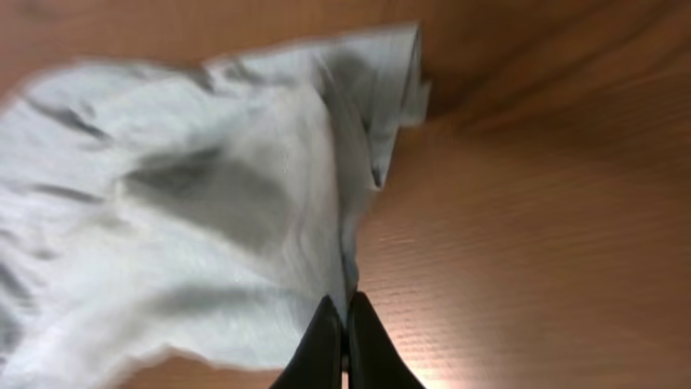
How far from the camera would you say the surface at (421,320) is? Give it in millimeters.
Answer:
226 millimeters
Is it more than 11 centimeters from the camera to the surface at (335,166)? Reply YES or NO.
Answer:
YES
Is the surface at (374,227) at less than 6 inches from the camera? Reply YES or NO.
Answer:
NO
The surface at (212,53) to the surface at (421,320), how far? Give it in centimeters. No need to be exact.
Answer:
26 centimeters
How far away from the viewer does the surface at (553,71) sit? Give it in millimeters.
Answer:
203 millimeters
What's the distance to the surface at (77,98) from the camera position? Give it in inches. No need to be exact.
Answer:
13 inches
